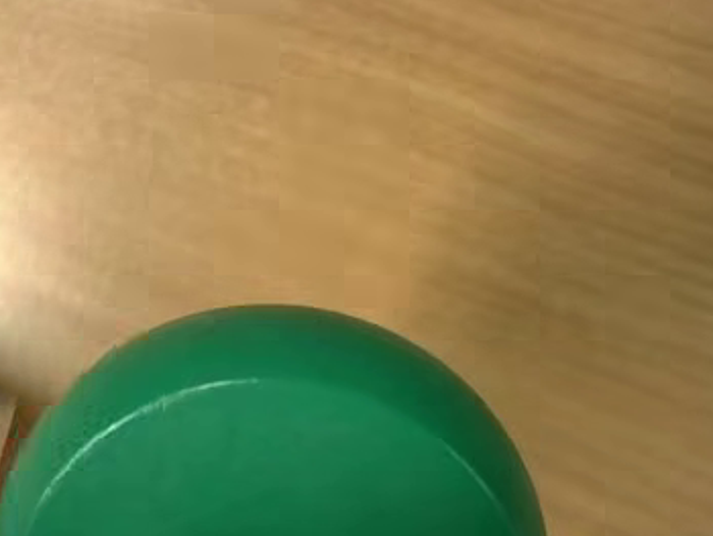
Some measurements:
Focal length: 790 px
Tell me the distance from the camera to the surface at (x=451, y=70).
216 mm
I want to know how far the surface at (x=243, y=502) is from the camera.
74 mm
Depth of the surface at (x=701, y=402) from the viewer?
230 mm
What is the Euclidean distance between the surface at (x=634, y=422) and the surface at (x=451, y=70)?
110 mm
Estimate the camera's range to the surface at (x=392, y=400).
75 mm
Find the distance between the surface at (x=392, y=400) and the surface at (x=49, y=235).
162 mm
How far into the scene is the surface at (x=453, y=190), counting from the camera?
218 mm
Need depth of the surface at (x=634, y=422) from the camera.
229 mm
